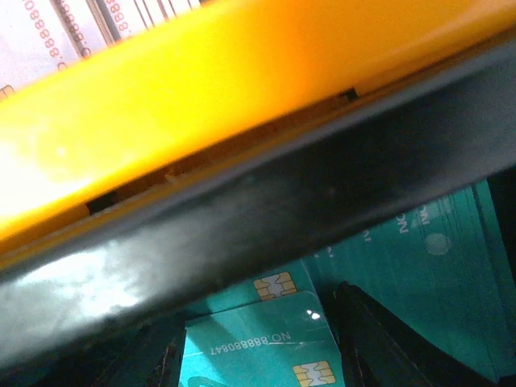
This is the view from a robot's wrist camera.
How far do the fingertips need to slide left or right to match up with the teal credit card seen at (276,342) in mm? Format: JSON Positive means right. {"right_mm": 5}
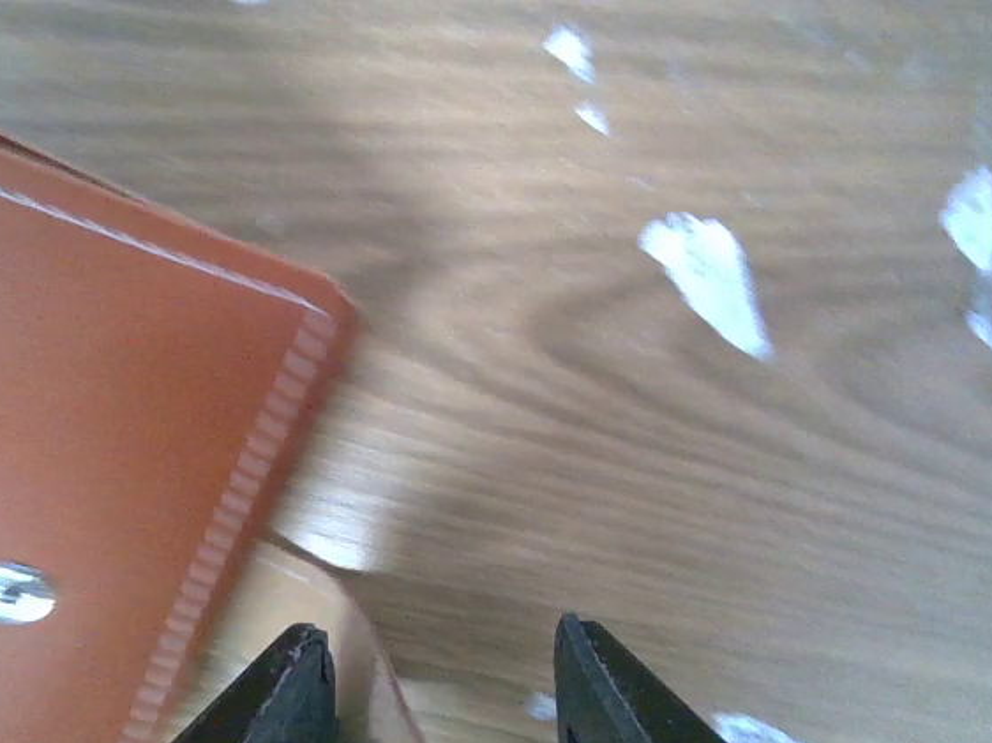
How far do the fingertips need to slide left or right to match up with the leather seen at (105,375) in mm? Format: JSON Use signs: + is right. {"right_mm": -42}
